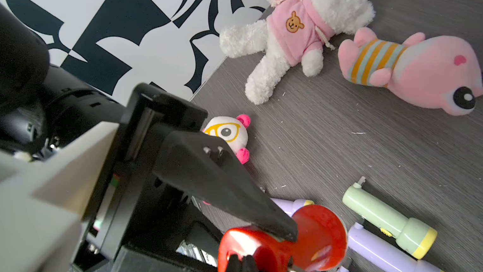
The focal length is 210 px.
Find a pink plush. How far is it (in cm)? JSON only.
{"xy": [431, 71], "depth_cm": 29.4}
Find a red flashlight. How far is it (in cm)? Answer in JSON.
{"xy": [317, 253], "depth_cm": 12.3}
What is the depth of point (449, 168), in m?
0.32
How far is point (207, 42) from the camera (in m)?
0.67
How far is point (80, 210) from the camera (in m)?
0.10
